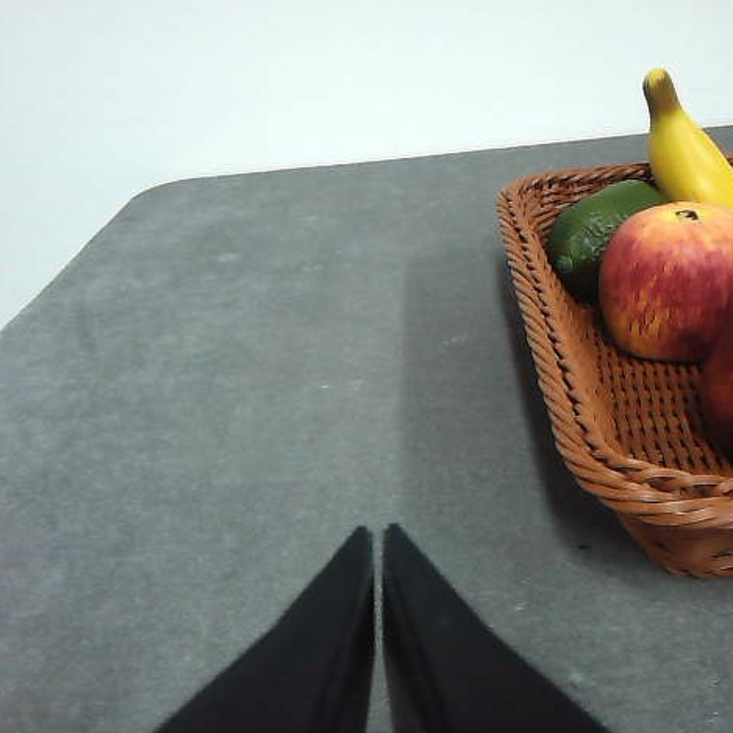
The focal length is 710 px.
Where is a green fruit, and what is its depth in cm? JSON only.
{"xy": [599, 230], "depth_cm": 36.9}
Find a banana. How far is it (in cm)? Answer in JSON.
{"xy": [719, 183], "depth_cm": 37.3}
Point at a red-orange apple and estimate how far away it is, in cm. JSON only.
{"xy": [679, 280], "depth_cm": 30.7}
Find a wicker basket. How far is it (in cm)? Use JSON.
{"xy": [602, 430], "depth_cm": 24.0}
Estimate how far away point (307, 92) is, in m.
0.677
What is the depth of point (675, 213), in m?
0.321
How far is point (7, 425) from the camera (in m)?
0.378
